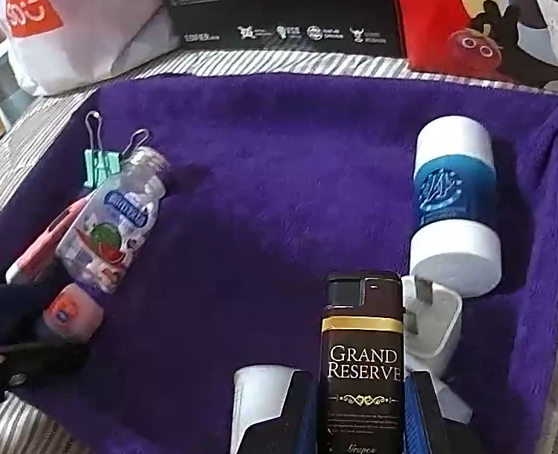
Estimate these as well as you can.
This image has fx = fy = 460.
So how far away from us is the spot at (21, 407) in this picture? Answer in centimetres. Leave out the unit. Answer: 22.6
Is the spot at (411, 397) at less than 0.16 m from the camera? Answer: yep
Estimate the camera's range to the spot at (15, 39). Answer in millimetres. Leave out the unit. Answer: 381
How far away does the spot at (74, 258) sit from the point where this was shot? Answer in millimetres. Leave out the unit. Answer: 227
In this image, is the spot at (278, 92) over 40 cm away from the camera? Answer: nope
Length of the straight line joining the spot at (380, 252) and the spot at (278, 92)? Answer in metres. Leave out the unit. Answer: 0.115
